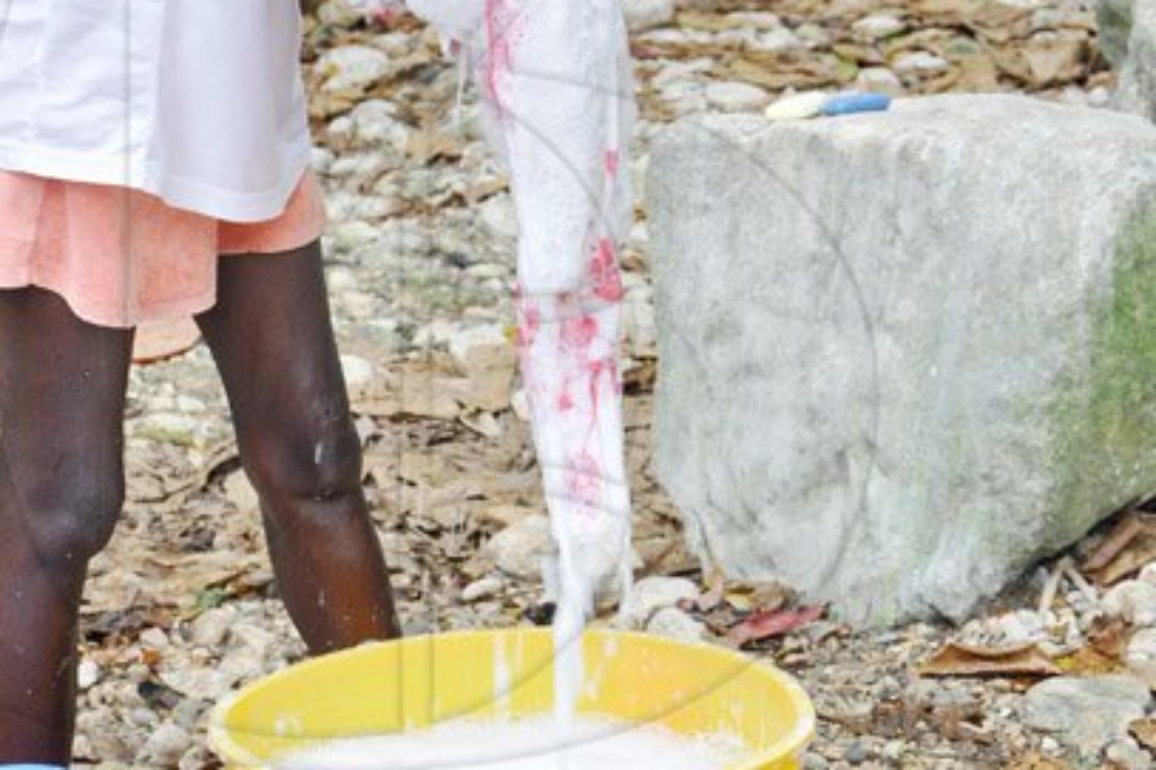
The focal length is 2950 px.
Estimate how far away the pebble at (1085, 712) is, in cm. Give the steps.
Endpoints: (1019, 705), (1150, 705)
Physical size ~ 13.1 cm
Size in pixels = 1150 - 1019 = 131 px
Depth = focal length * physical size / size in pixels = 2950 * 13.1 / 131 = 295.0 cm
